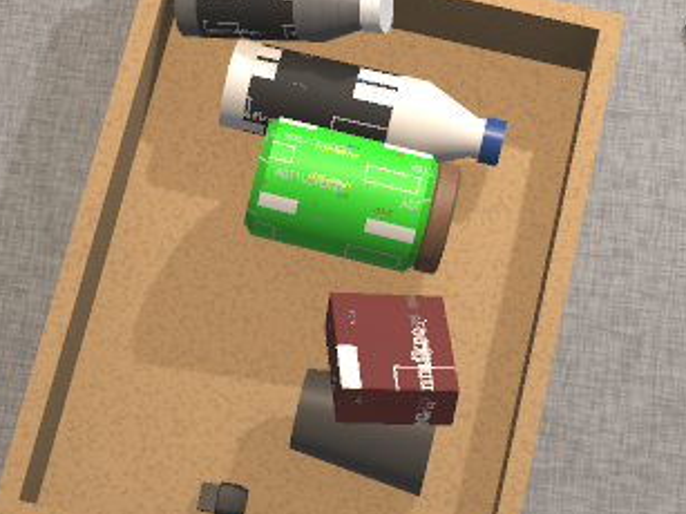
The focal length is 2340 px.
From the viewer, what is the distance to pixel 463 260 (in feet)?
4.916

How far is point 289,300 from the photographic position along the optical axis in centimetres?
148.7

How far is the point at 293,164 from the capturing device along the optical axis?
1.421m

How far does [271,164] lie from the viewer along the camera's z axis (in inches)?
55.90

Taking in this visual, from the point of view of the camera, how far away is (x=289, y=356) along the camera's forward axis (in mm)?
1476

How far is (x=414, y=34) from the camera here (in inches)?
60.83

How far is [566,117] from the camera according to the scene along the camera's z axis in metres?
1.530

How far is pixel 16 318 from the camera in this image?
148.3cm
